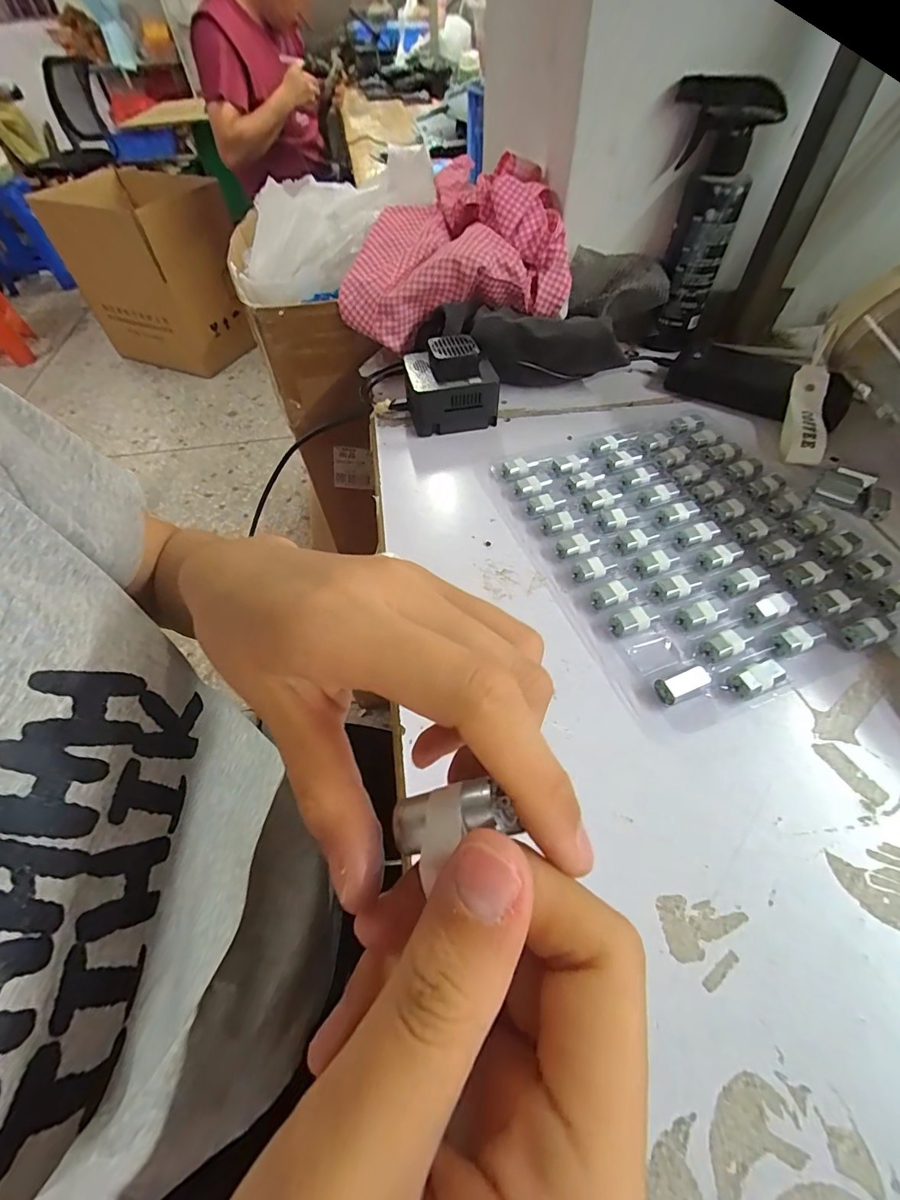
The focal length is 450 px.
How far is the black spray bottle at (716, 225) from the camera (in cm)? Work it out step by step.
Edges: (709, 74), (680, 351)
Physical size ≈ 28.6 cm
Apparent size = √((709 − 680)² + (351 − 74)²) = 279 px
Depth = focal length × physical size / apparent size = 450 × 28.6 / 279 = 46.1 cm
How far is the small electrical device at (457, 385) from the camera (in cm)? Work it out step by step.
Edges: (451, 336), (451, 434)
Physical size ≈ 9.2 cm
Apparent size = 434 − 336 = 98 px
Depth = focal length × physical size / apparent size = 450 × 9.2 / 98 = 42.2 cm
